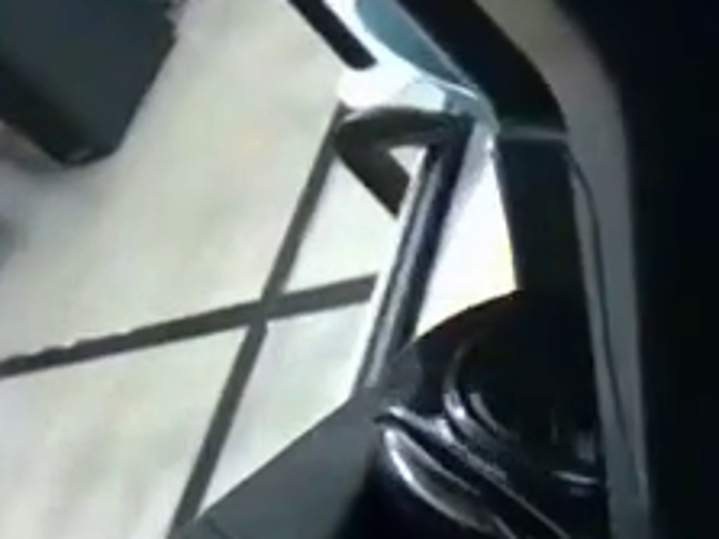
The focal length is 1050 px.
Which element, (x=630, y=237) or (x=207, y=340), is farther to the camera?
(x=207, y=340)

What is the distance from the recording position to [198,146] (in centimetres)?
330.6

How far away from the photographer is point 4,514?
2.639 m

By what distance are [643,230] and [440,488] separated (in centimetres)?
3.8

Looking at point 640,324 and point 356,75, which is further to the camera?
point 356,75

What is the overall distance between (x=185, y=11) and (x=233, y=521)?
4.209 meters

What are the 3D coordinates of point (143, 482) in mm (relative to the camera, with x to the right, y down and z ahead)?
(-451, 456, 2340)

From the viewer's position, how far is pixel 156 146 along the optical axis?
3503 millimetres

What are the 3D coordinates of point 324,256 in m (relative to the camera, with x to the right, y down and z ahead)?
(-0.072, -0.030, 2.460)

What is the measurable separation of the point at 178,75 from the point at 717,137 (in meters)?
3.837

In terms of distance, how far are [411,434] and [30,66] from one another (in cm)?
364.6

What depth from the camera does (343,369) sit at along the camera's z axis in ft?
7.002

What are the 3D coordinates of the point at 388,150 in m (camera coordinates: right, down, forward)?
(0.021, -0.079, 0.696)

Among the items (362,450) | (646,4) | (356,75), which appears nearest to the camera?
(646,4)

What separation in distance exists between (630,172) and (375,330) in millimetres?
555

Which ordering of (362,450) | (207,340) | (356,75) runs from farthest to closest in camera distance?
1. (356,75)
2. (207,340)
3. (362,450)

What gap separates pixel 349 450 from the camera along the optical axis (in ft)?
0.290

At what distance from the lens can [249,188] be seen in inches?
114.70

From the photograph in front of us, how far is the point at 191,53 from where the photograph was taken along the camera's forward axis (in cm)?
383.6

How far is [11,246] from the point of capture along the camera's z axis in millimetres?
3716

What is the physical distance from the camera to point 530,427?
83 mm
